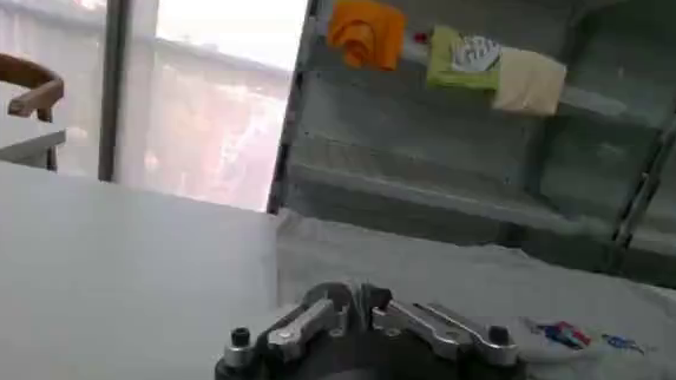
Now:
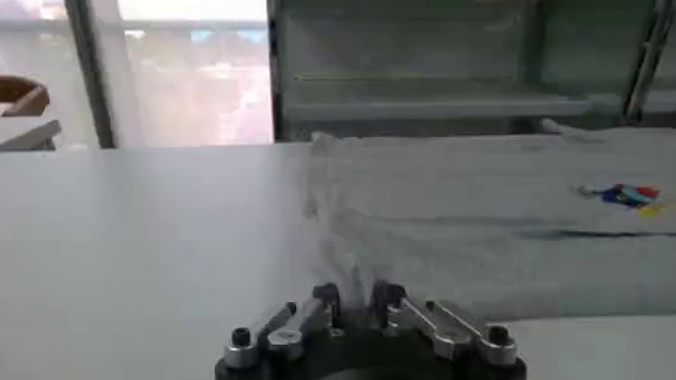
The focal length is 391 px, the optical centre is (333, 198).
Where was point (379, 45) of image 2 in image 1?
[393, 122]
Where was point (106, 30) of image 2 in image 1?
[139, 43]
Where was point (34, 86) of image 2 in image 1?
[53, 78]
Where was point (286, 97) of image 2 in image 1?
[293, 149]
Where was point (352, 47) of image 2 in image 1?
[367, 118]
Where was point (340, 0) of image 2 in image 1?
[366, 73]
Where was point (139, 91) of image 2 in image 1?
[154, 106]
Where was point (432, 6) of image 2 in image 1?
[450, 99]
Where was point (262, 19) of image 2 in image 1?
[289, 70]
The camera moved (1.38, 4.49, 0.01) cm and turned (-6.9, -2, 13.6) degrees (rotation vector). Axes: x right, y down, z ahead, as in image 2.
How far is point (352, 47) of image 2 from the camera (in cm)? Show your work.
Same point in image 1: (367, 118)
Lens distortion: small
With the camera's turn undone = (367, 118) rotated by (6.9, 2, -13.6) degrees = (356, 60)
Parallax in y = 60 − 47 = 13 px
Pixels from centre = 60 − 198 = -138 px
Depth = (focal length × move down − pixels from centre × move ahead) / parallax = (391 × 4.49 − (-138) × 0.01) / 13 = (1755.59 − (-1.38)) / 13 = 1756.97 / 13 = 135.2 cm
